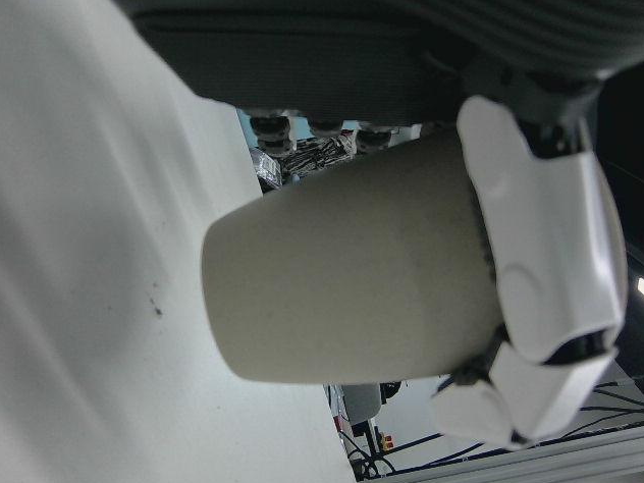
Along the camera's viewing axis, the cup seen at [355, 273] is 10.8 cm out.
The direct distance between point [232, 424] and the cup seen at [355, 273] works out to 19.1 cm.
The distance from the camera to point [218, 182] comes out to 34.8 cm.
In camera coordinates, point [232, 424] has a depth of 26.4 cm.
